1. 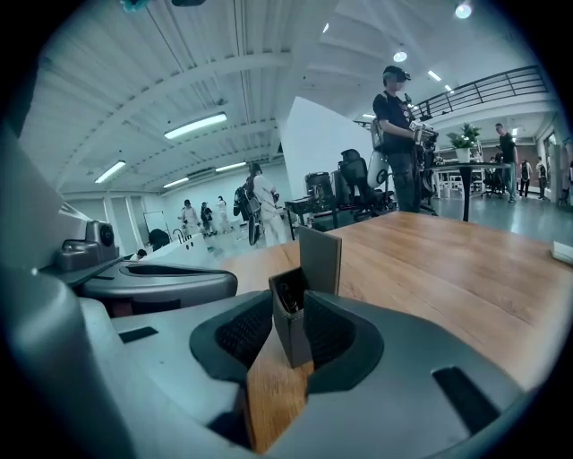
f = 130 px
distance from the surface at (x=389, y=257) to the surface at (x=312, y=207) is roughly 1.3 metres
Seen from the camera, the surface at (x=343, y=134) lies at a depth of 3.5 metres.
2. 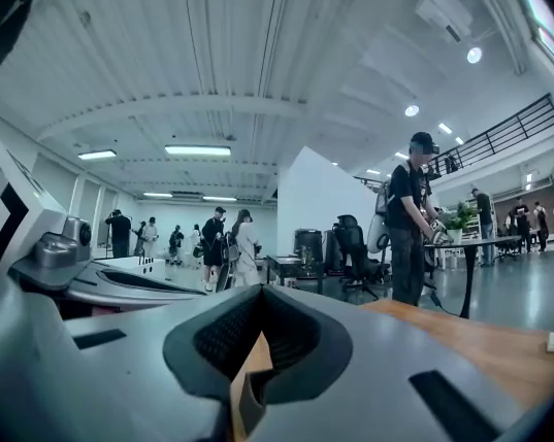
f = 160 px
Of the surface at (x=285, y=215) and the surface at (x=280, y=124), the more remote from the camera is the surface at (x=285, y=215).
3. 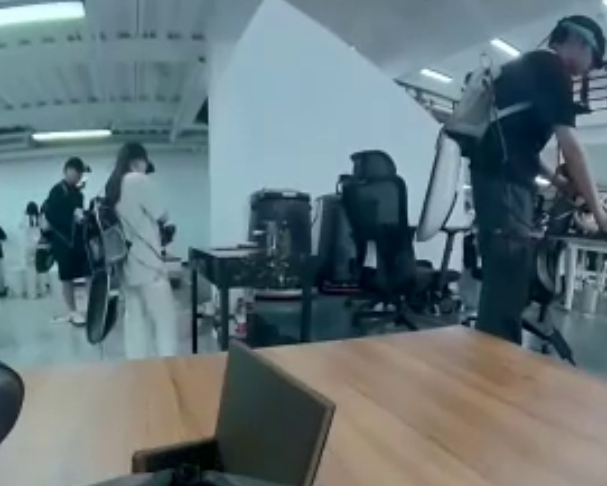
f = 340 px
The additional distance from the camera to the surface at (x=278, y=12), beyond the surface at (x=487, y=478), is 3.4 metres.
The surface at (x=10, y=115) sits 3.3 metres from the camera.
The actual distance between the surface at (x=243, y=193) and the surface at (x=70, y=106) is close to 2.8 metres.
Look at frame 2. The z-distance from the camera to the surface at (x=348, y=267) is 1.9 metres.
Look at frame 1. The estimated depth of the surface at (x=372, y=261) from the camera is 0.3 metres.
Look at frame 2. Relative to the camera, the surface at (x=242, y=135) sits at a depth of 2.4 metres.
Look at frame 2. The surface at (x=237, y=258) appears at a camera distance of 2.0 metres.
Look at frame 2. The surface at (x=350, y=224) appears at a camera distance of 1.9 metres.
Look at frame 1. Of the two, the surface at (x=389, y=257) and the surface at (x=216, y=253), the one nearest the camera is the surface at (x=389, y=257).
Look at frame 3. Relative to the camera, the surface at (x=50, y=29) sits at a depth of 2.3 metres.
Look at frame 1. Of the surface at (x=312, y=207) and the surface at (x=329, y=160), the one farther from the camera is the surface at (x=329, y=160).
